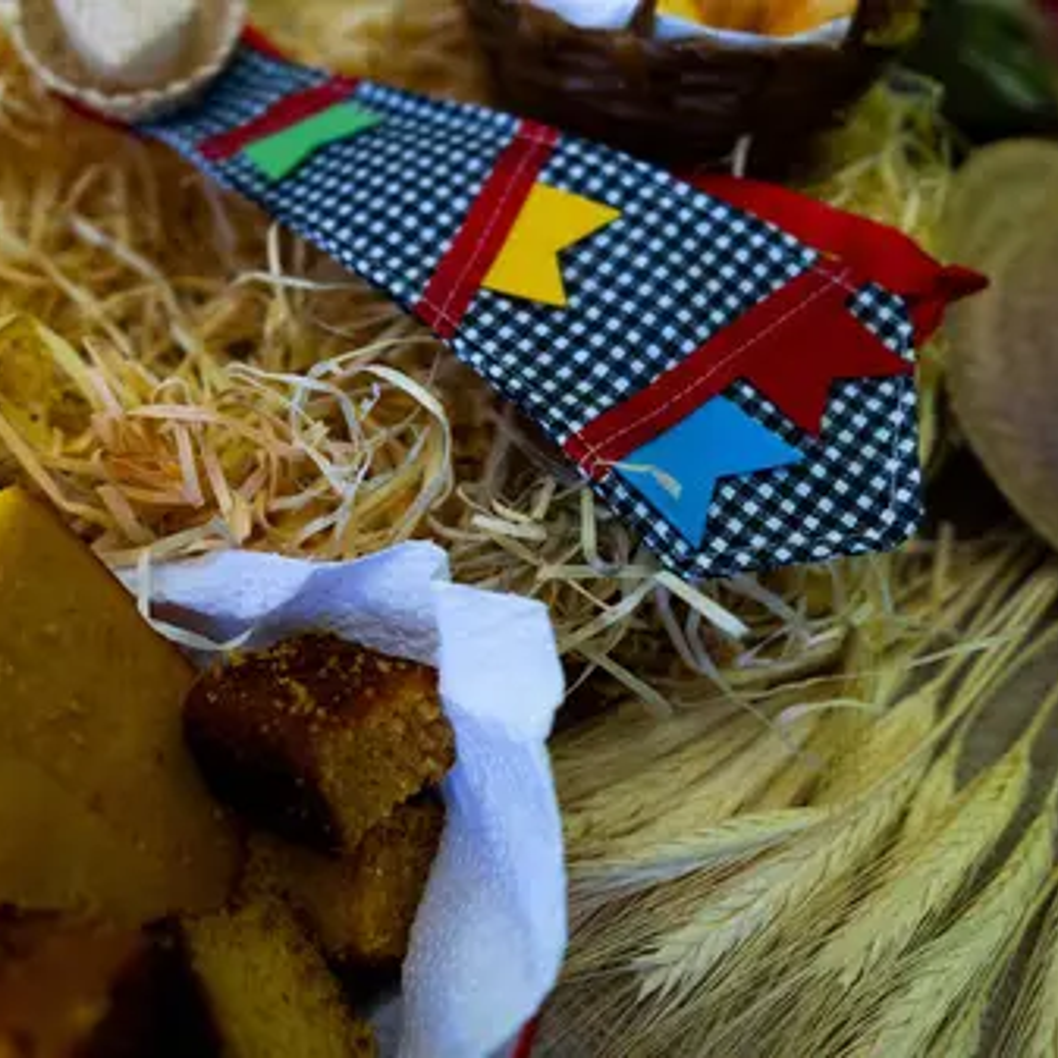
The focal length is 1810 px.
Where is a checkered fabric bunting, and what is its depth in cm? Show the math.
Position in the image: (613, 312)
Edge pixels: (218, 86), (915, 500)
Span in pixels = sqrt((915 - 218)^2 + (500 - 86)^2) = 811 px
Actual span ≈ 18.7 cm
Distance = focal length * actual span / span in pixels = 1810 * 18.7 / 811 = 41.7 cm
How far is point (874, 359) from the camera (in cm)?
41.2
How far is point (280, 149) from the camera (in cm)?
45.9
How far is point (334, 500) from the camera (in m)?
0.416
